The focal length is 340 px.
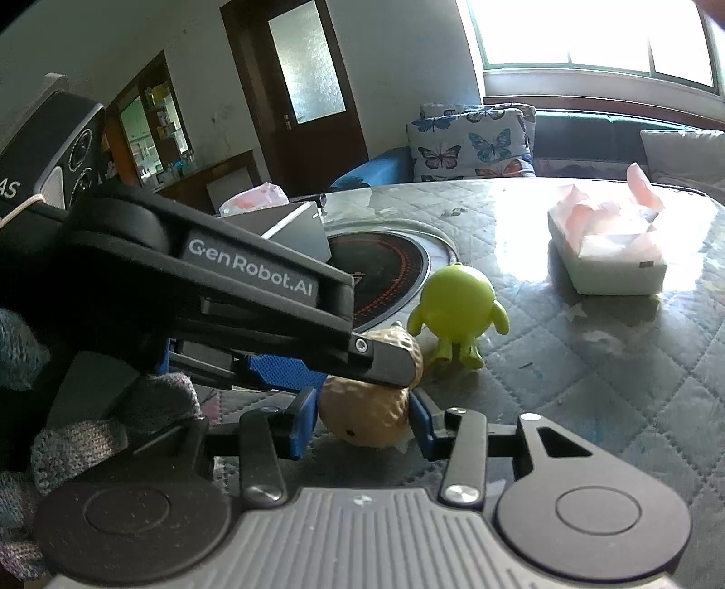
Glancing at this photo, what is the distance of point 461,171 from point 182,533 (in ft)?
5.487

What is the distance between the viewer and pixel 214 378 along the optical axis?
147 millimetres

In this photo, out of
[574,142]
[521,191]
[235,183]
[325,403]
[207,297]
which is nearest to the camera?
[207,297]

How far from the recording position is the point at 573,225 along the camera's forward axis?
0.224 meters

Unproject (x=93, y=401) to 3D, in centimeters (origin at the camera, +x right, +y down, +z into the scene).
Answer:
(-8.7, 2.8, 7.9)

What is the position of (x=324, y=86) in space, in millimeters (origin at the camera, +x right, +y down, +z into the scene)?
(-305, -1772, 2181)

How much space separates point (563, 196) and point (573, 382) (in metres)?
0.192

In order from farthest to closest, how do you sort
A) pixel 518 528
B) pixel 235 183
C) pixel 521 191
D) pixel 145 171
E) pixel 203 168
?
pixel 145 171
pixel 235 183
pixel 203 168
pixel 521 191
pixel 518 528

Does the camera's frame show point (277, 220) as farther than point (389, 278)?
Yes

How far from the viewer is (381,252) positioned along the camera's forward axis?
382mm

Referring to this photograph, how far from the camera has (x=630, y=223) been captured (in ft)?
0.600

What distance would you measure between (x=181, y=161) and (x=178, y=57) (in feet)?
3.449

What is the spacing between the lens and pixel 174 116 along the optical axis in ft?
8.556

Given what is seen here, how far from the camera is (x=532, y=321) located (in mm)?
221

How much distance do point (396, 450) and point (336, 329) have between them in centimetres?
10.6

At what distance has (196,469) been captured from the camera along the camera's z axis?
0.062 meters

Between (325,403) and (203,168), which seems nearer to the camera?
(325,403)

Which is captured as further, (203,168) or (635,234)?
(203,168)

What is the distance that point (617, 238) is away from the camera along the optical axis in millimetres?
188

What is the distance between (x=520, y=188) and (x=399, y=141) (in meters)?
1.696

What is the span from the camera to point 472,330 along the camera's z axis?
7.58 inches

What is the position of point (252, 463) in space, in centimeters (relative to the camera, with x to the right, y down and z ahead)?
(-2.4, 3.3, 6.6)

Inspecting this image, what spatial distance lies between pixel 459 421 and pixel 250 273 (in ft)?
0.232
